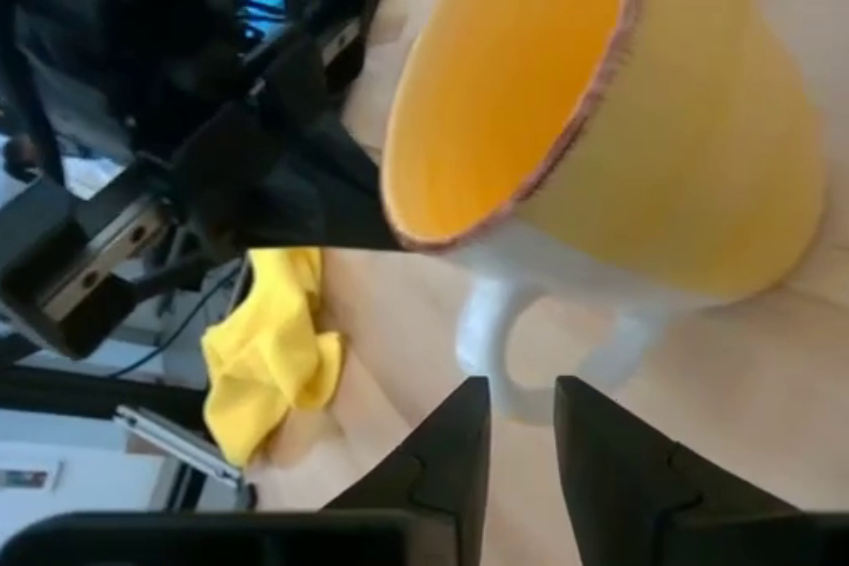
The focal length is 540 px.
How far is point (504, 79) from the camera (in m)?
0.14
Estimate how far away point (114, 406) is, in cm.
55.6
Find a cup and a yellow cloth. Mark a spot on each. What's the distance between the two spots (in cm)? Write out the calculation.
Cup: at (602, 159), depth ~ 8.9 cm
Yellow cloth: at (272, 359), depth ~ 39.5 cm
Gap across the image ~ 18.3 cm
Depth gap = 39.5 - 8.9 = 30.6 cm
Distance = sqrt(gap across the image**2 + depth gap**2) = sqrt(18.3**2 + 30.6**2) = 35.7 cm
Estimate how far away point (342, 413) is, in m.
0.38
